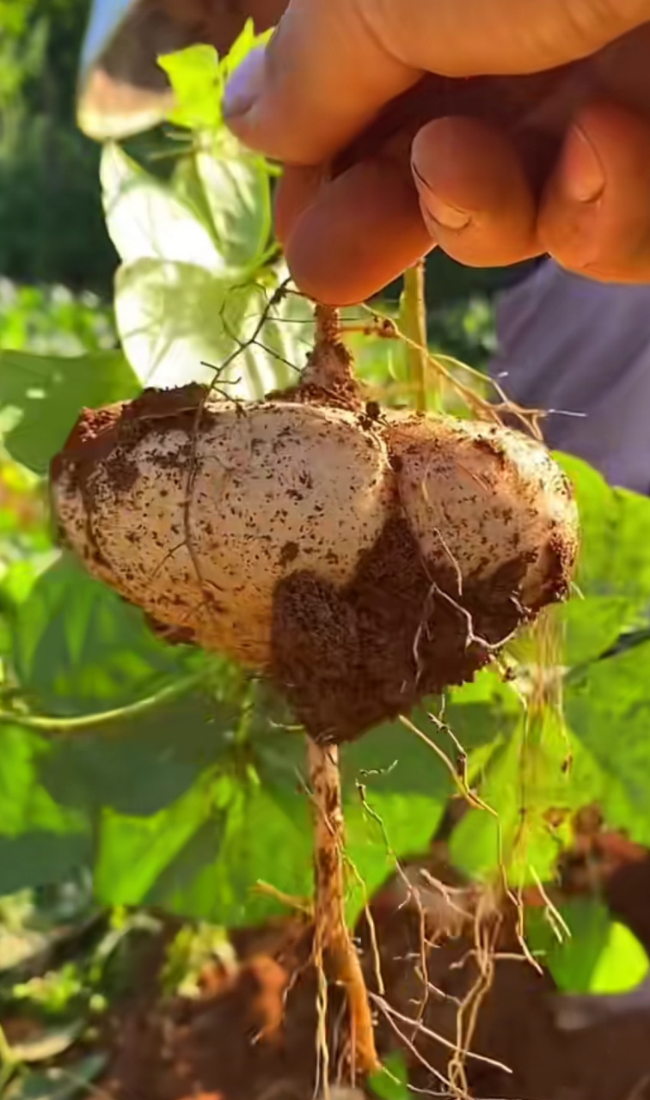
Query: depth from camera for the dangling root at <334, 907>
Answer in centimetres. Digits only.
Result: 30.5
Query: is the surface at <387, 622> nearer to camera compared to the surface at <4, 687>
Result: Yes.
Query: Tell me how far into the scene the surface at <185, 862> sits, measured from the camera. Answer in centimetres. Digits only.
Result: 34.4
Query: What distance separates the surface at <393, 931> from the camera (centimetres)? Digits only.
Result: 36.6
Query: Find the real distance, not the image one, between the surface at <393, 931> and the dangling root at <334, 907>. Answer in centimetres. Digits only.
Result: 6.5
Query: How far is it from the surface at <387, 622> over to the surface at <4, 687> (centimetres)? Digits only.
Result: 9.8
